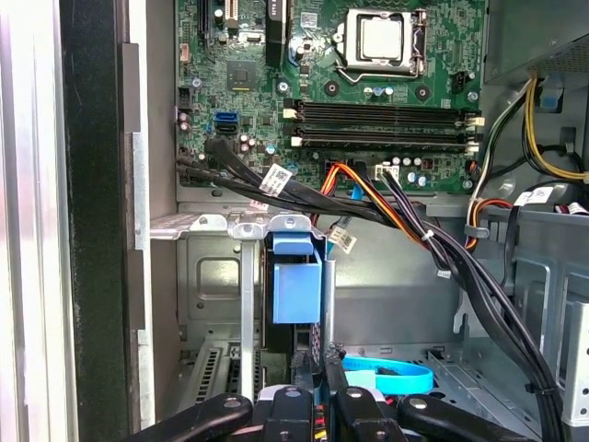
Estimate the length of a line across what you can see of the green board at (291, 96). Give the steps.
Actual span ≈ 22.9 cm
Edges: (187, 96), (471, 96)
Span in pixels = 471 − 187 = 284 px
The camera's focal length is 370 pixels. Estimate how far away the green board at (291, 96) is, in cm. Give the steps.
Distance from the camera = focal length × actual span ÷ span in pixels = 370 × 22.9 ÷ 284 = 29.8 cm
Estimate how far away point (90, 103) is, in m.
0.13
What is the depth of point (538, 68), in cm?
26.9
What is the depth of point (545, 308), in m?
0.23
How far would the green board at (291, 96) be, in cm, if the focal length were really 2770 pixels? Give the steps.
Distance from the camera = focal length × actual span ÷ span in pixels = 2770 × 22.9 ÷ 284 = 223.4 cm
